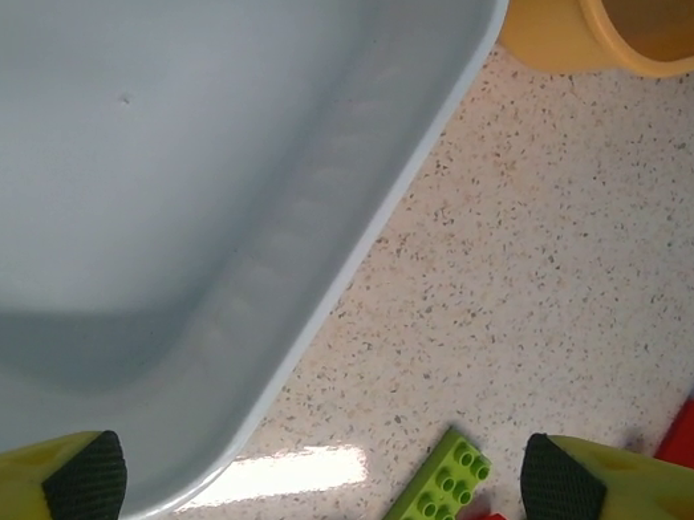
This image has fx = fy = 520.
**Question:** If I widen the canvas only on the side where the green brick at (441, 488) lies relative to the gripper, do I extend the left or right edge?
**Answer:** right

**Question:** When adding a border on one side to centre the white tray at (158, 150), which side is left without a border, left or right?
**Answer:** right

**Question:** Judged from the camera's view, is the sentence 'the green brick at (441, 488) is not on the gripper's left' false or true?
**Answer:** true

